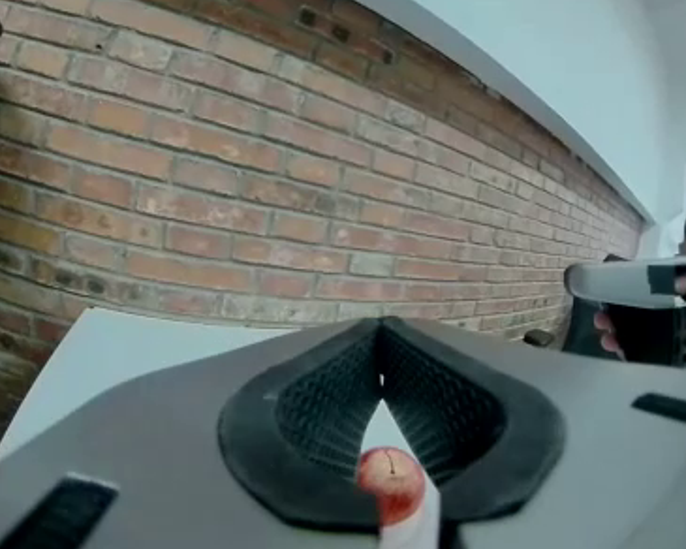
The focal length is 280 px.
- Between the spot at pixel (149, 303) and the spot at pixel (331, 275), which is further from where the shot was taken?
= spot at pixel (331, 275)
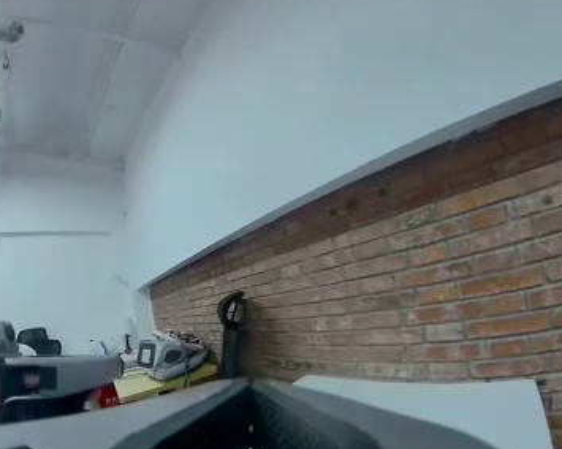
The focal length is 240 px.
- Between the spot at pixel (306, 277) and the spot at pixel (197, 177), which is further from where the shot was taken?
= spot at pixel (197, 177)
